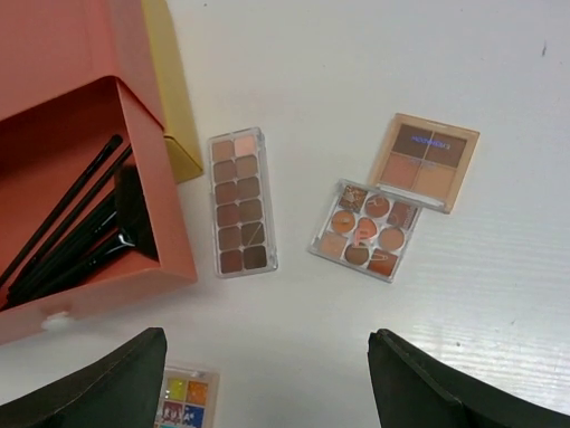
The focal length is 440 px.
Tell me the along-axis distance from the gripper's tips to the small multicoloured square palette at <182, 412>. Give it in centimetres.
6.8 cm from the fingertips.
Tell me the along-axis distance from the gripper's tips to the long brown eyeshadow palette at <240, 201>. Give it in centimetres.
21.7 cm from the fingertips.
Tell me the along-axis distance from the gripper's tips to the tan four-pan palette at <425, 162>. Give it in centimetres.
21.4 cm from the fingertips.
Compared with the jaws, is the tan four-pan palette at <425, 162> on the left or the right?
Right!
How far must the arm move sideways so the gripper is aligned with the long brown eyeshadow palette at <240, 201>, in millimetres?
From here, 24 mm left.
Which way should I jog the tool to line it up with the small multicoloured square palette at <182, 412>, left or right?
Looks like left.
